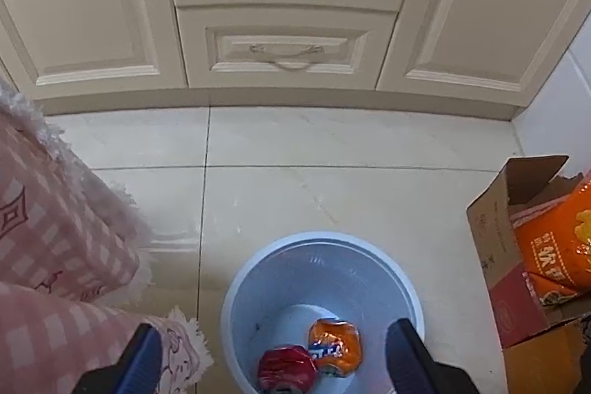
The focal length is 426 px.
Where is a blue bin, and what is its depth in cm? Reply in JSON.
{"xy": [379, 270], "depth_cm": 54.8}
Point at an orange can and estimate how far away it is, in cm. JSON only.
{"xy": [335, 346], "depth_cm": 69.4}
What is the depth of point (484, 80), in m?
0.837
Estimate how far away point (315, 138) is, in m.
0.929
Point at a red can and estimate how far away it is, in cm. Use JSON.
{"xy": [286, 369], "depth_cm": 66.7}
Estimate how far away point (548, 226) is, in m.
0.640
